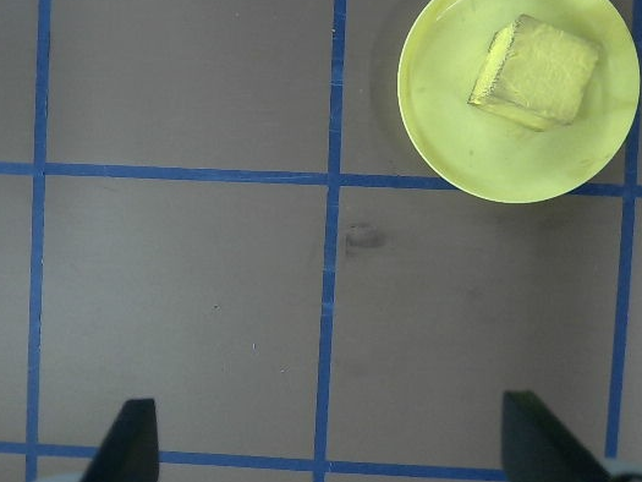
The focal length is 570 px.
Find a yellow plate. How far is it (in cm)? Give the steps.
Position in the image: (498, 160)
Opposite edges: (398, 82), (638, 82)
Span in pixels = 638 - 398 = 240 px
Physical span: about 18.3 cm
Distance from the camera = focal length * physical span / span in pixels = 570 * 18.3 / 240 = 43.5 cm
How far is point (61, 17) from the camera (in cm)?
46.2
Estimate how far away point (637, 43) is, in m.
0.45
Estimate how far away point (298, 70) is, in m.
0.46
